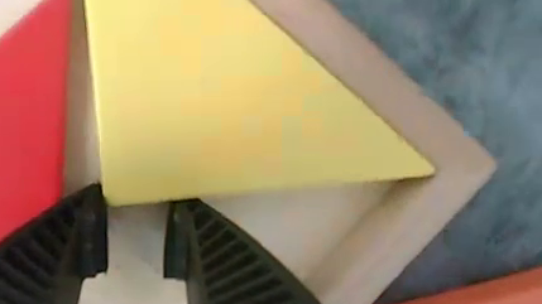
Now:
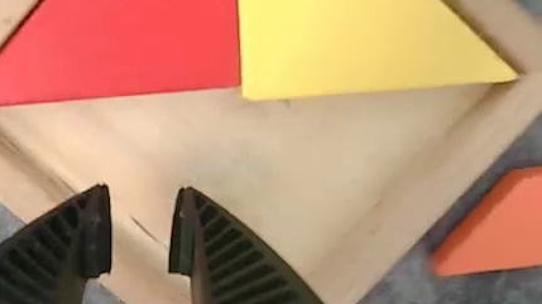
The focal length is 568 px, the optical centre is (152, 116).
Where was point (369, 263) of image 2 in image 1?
out of view
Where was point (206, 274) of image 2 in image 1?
on the gripper
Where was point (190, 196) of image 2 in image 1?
on the gripper
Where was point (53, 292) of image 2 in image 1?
on the gripper
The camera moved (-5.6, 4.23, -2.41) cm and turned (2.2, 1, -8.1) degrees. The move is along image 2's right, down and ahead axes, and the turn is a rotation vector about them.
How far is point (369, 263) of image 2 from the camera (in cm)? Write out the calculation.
In image 1: out of view, so can't triangulate
Depth ≈ 14.7 cm
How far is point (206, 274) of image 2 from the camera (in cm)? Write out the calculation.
In image 1: it moves with the camera, so can't triangulate
Depth ≈ 9.8 cm
